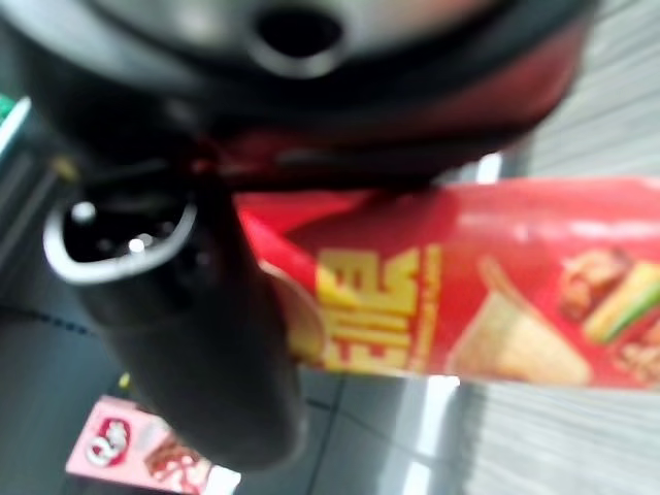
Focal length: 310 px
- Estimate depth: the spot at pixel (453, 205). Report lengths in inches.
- Somewhere near 3 inches.
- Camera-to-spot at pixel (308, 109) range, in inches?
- It's roughly 2 inches from the lens.
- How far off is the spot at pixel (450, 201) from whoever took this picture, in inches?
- Estimated at 3 inches.
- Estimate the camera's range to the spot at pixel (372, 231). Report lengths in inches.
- 3 inches, roughly.
